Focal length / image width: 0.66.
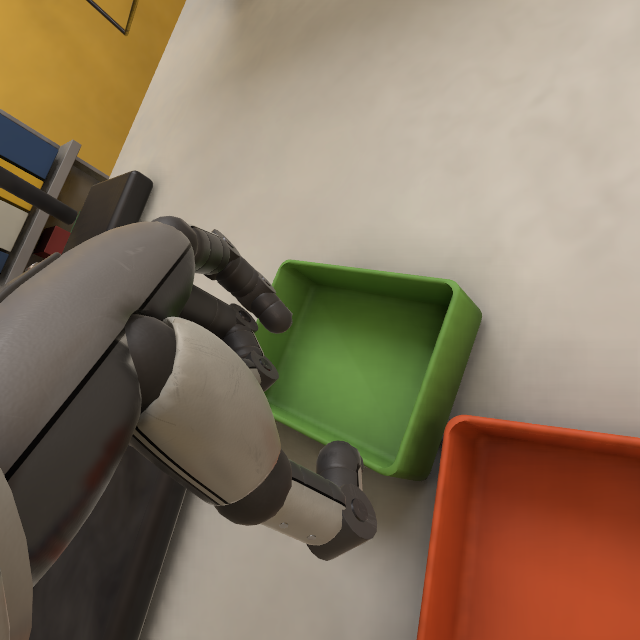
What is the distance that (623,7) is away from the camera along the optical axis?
0.23m

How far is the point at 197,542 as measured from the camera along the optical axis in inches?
10.82

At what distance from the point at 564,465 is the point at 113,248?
17.6cm

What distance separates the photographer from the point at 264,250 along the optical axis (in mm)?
341

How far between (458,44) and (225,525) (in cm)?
34.9

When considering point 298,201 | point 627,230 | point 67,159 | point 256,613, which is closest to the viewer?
point 627,230

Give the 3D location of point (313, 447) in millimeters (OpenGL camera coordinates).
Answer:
(-4, -73, -247)

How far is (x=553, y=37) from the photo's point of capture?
0.812 feet

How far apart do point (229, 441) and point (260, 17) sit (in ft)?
1.87

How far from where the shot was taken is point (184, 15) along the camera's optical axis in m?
0.69

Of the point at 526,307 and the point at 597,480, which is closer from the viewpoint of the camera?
the point at 597,480

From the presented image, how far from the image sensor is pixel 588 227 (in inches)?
7.82

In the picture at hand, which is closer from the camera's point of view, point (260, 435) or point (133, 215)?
point (260, 435)

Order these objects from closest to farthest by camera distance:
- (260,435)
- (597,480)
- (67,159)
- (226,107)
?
(260,435) → (597,480) → (226,107) → (67,159)

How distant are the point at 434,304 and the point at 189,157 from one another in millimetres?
375

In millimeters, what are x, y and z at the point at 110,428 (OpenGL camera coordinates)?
(-30, -15, -61)

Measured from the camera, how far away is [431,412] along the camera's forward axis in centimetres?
18.9

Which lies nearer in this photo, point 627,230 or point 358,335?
point 627,230

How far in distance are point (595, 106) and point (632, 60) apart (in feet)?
0.09

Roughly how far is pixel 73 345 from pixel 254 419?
0.117 feet

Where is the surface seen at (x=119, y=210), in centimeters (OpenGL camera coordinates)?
(-22.5, 12.3, -48.4)

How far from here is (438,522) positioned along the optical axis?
0.16 m

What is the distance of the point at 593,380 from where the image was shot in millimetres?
176
